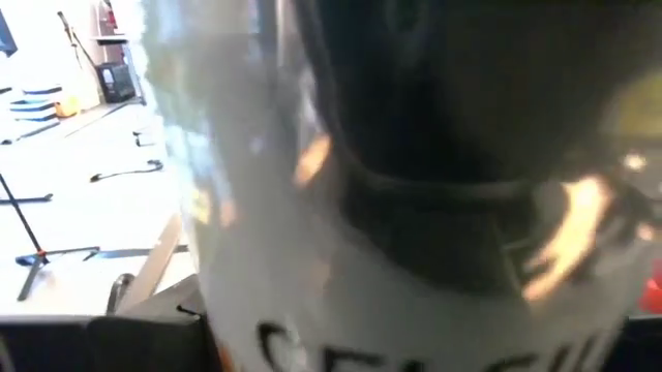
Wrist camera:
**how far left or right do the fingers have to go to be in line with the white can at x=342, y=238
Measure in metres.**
Left 0.008 m

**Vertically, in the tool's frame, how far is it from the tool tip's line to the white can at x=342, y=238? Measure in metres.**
Up 0.032 m

